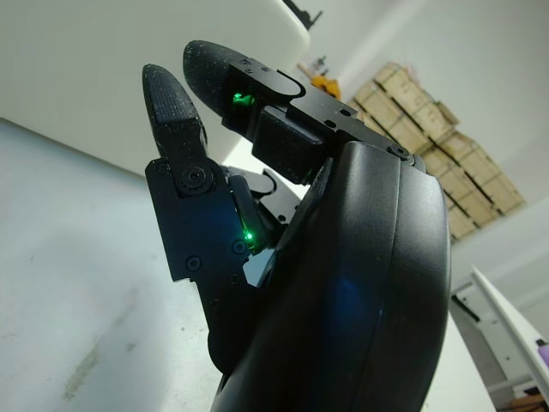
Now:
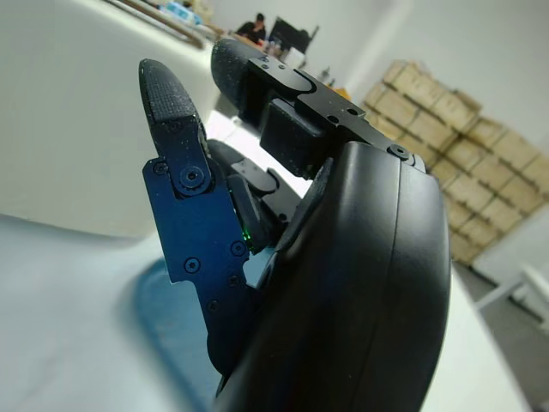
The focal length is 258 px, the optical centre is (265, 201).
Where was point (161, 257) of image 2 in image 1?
hidden
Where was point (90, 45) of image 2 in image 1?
out of view
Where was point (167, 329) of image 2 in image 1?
hidden
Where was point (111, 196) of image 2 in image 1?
hidden
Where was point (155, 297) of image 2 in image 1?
hidden
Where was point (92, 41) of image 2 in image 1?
out of view
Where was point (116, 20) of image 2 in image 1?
out of view
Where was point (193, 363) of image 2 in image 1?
hidden
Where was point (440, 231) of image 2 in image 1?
on the gripper
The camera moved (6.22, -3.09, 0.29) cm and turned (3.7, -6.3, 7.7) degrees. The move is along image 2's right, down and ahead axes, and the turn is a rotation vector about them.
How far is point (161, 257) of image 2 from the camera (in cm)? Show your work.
In image 1: hidden, so can't triangulate
Depth by eye ≈ 23.2 cm
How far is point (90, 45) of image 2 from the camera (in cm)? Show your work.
In image 1: out of view, so can't triangulate
Depth by eye ≈ 13.7 cm
